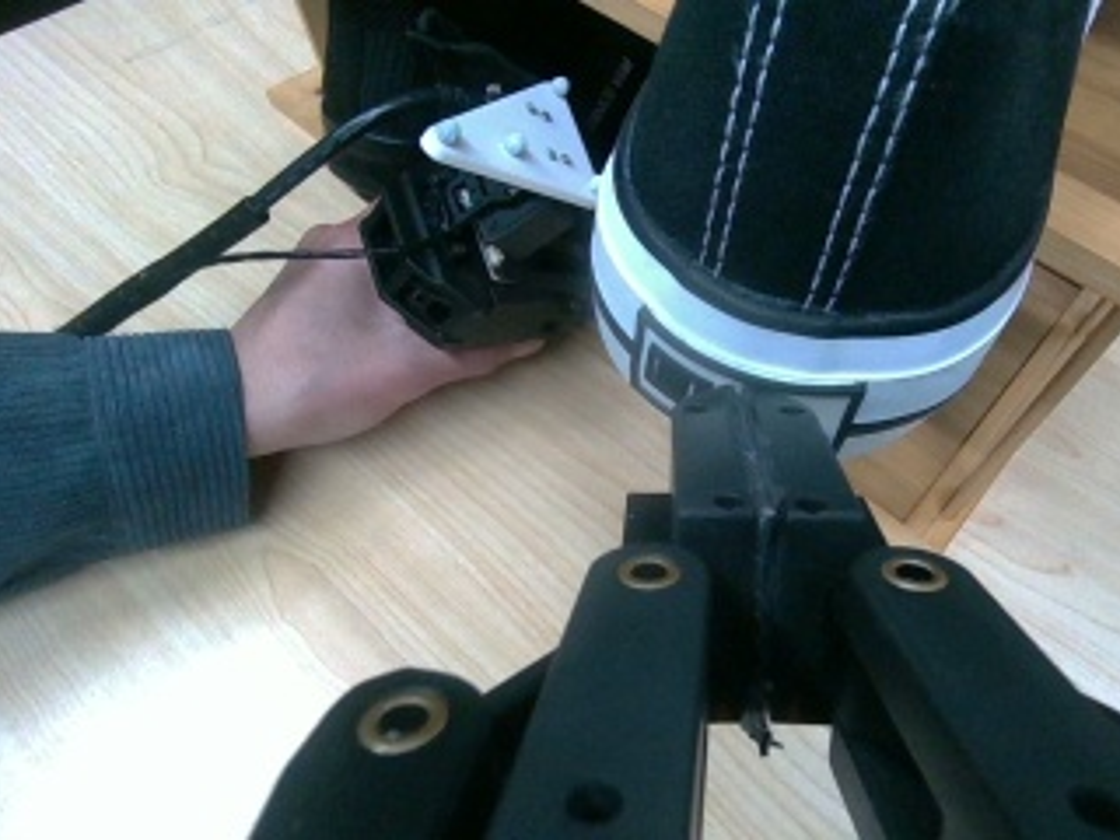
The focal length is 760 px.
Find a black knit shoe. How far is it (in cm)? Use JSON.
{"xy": [827, 180], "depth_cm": 12.7}
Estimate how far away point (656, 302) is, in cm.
14.6
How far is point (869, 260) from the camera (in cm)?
13.2
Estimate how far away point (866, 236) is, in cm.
13.0
